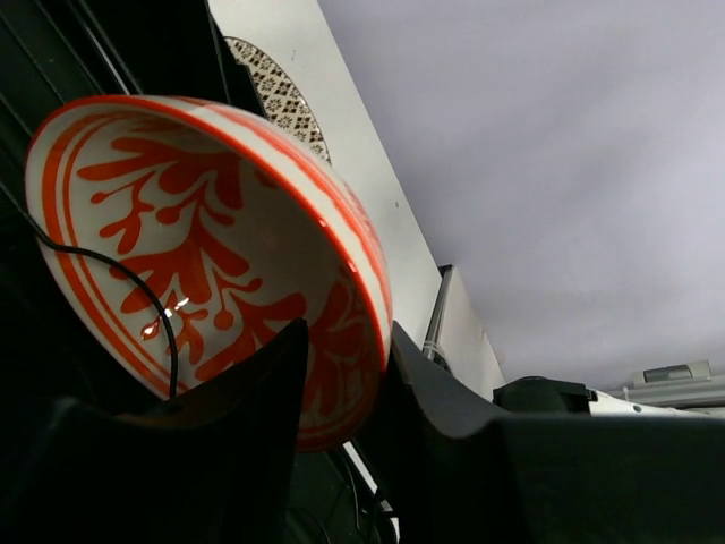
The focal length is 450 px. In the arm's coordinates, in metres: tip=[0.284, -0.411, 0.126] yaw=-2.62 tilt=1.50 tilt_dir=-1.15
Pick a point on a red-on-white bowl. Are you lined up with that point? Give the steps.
Red-on-white bowl: at (242, 231)
Going straight down, the gripper lands at: (340, 328)
Offset right in the image ≈ -0.027 m
Offset up in the image ≈ 0.033 m
Image right, in the arm's axes = (cos(yaw), sin(yaw)) = (cos(-2.62), sin(-2.62)) = (-0.867, -0.498)
Image up, in the arm's axes = (-sin(yaw), cos(yaw)) = (0.498, -0.867)
Move = offset right × image right + offset up × image up = -0.027 × (-0.867, -0.498) + 0.033 × (0.498, -0.867) = (0.040, -0.015) m
Target = tip + move = (0.284, -0.411) + (0.040, -0.015) = (0.324, -0.426) m
Distance to move = √(0.040² + (-0.015)²) = 0.043 m
Lined up (within 0.02 m)? 0.043 ≥ 0.02, so no
